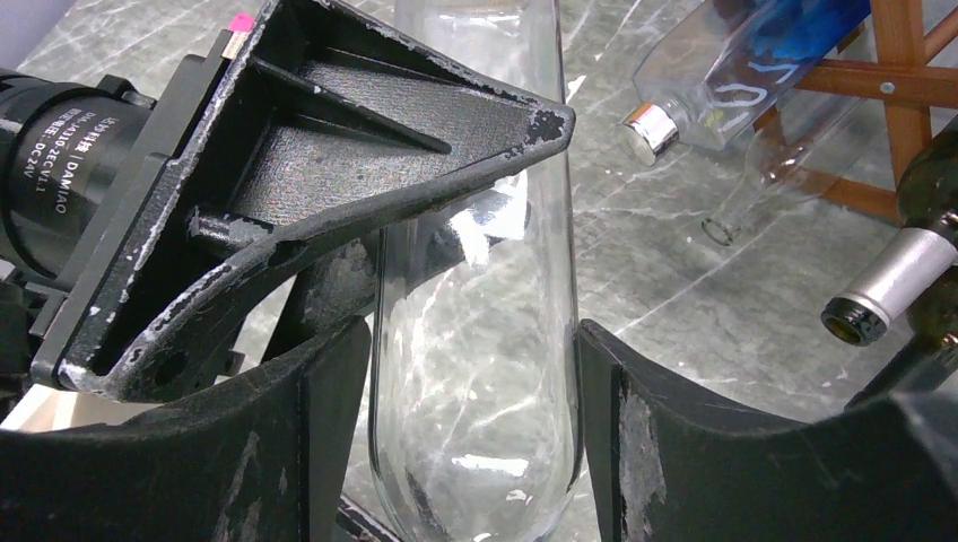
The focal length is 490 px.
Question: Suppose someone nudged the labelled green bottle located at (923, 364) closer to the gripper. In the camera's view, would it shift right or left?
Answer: left

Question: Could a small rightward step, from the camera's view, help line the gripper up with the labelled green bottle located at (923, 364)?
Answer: yes

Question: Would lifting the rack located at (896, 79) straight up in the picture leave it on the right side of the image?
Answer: yes

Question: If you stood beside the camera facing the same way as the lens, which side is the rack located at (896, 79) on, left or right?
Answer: right

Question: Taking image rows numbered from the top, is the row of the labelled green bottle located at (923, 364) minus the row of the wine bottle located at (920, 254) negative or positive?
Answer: positive

